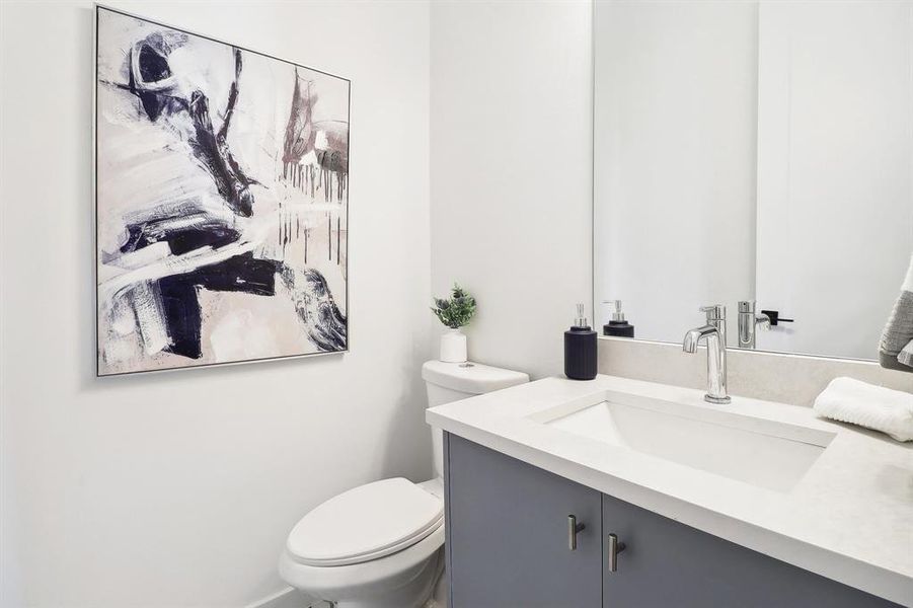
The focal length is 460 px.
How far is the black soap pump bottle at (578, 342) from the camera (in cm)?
121.9
